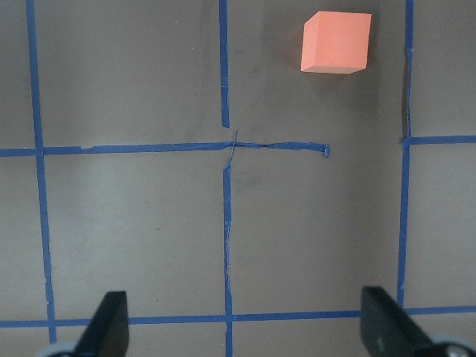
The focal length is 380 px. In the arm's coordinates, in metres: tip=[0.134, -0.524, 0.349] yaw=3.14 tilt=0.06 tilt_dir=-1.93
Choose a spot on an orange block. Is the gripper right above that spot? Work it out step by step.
Orange block: at (335, 36)
Spot straight below the gripper: (218, 192)
Offset right in the image ≈ 0.133 m
Offset up in the image ≈ 0.180 m
Image right, in the arm's axes = (cos(yaw), sin(yaw)) = (cos(3.14), sin(3.14)) = (-1.000, 0.002)
Image up, in the arm's axes = (-sin(yaw), cos(yaw)) = (-0.002, -1.000)
Move = offset right × image right + offset up × image up = 0.133 × (-1.000, 0.002) + 0.180 × (-0.002, -1.000) = (-0.133, -0.180) m
Target = tip + move = (0.134, -0.524) + (-0.133, -0.180) = (0.001, -0.704) m
Distance to move = √((-0.133)² + (-0.180)²) = 0.224 m
Lined up (within 0.02 m)? 0.224 ≥ 0.02, so no
